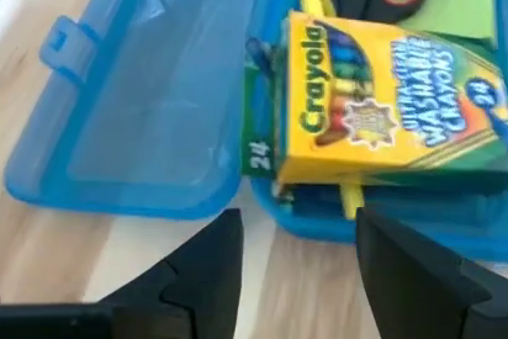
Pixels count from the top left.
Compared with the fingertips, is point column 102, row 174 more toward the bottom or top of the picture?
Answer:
top
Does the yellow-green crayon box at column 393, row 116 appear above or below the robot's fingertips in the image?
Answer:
above
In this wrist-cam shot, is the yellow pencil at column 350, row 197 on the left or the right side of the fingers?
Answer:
right
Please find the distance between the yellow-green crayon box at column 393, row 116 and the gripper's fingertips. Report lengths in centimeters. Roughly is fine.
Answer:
8 centimeters
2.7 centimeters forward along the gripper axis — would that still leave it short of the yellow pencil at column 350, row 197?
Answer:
yep
